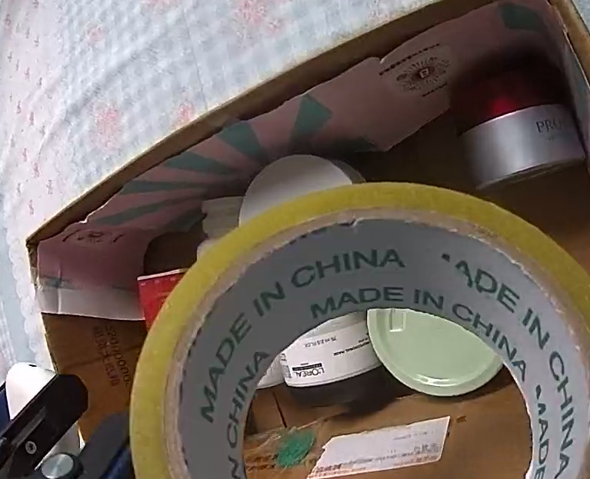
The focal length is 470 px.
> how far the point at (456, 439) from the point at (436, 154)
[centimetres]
13.7 cm
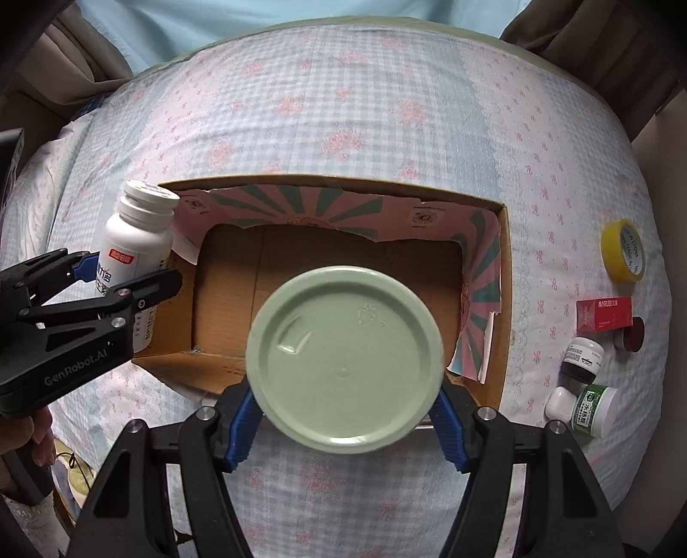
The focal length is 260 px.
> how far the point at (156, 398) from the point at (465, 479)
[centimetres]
41.0 cm
